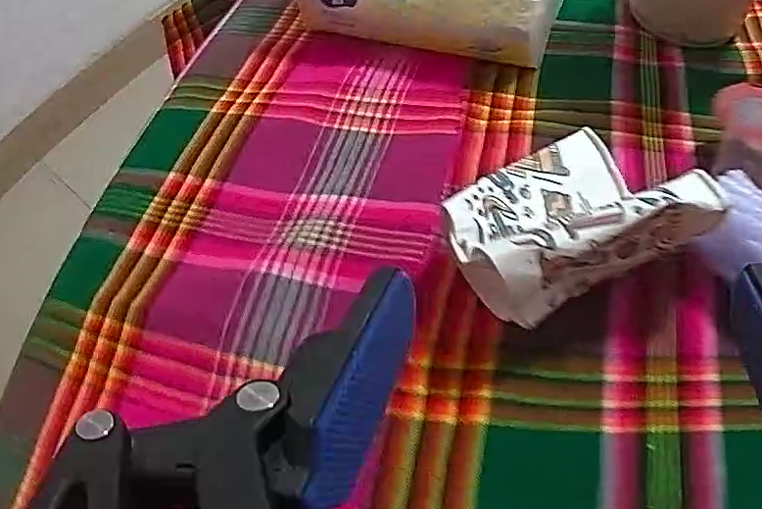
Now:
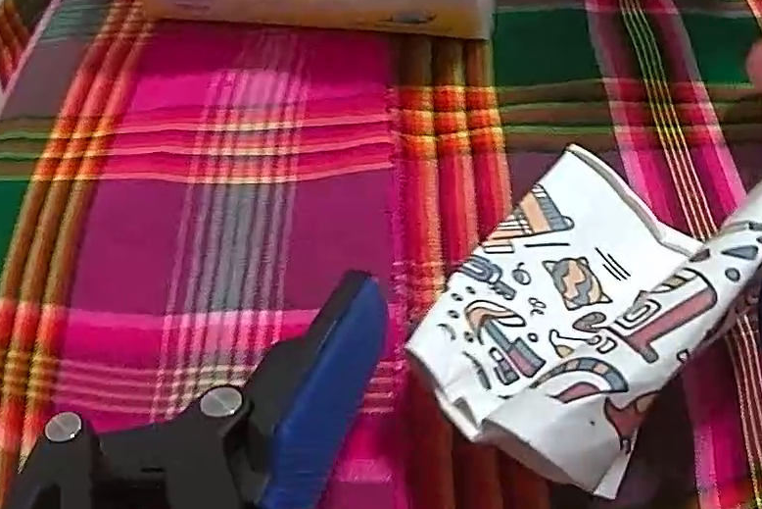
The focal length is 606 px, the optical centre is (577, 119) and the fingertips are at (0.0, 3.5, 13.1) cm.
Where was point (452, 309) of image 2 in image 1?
[474, 195]
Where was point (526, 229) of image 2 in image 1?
[537, 167]
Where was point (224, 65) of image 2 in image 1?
[357, 62]
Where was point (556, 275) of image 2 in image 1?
[547, 199]
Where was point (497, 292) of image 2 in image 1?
[505, 196]
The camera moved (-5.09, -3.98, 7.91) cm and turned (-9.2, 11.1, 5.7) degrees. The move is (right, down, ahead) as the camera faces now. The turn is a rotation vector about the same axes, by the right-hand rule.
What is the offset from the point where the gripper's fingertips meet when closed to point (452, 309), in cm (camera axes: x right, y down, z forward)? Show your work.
Same point in image 1: (474, 195)
Lens distortion: small
With the camera's turn undone = (474, 195) rotated by (9.2, -11.1, -5.7) degrees = (353, 115)
Shift in y = 115 − 309 = -194 px
Pixels from centre = 115 − 119 = -4 px
Depth = (focal length × move down − pixels from centre × move ahead) / shift = (606 × (-3.98) − (-4) × 7.91) / (-194) = (-2411.88 − (-31.64)) / (-194) = -2380.24 / (-194) = 12.3 cm
Right of the camera ≈ -2.7 cm
Down from the camera ≈ 4.1 cm
From the fingertips = (right, down, depth) − fingertips = (-2.7, 4.1, 12.3) − (0.0, 3.5, 13.1) = (-2.7, 0.6, -0.8) cm
Between the fingers? maybe
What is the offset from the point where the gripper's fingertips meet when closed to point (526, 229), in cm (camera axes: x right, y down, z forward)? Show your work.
Same point in image 1: (537, 167)
Lens distortion: small
With the camera's turn undone = (537, 167) rotated by (9.2, -11.1, -5.7) degrees = (416, 79)
Shift in y = 79 − 229 = -150 px
Pixels from centre = 79 − 119 = -40 px
Depth = (focal length × move down − pixels from centre × move ahead) / shift = (606 × (-3.98) − (-40) × 7.91) / (-150) = (-2411.88 − (-316.4)) / (-150) = -2095.48 / (-150) = 14.0 cm
Right of the camera = (x − centre x) × depth / focal length = (526 − 577) × 14.0 / 606 = -1.2 cm
Down from the camera = (y − centre y) × depth / focal length = (229 − 119) × 14.0 / 606 = 2.5 cm
From the fingertips = (right, down, depth) − fingertips = (-1.2, 2.5, 14.0) − (0.0, 3.5, 13.1) = (-1.2, -1.0, 0.9) cm
Between the fingers? maybe
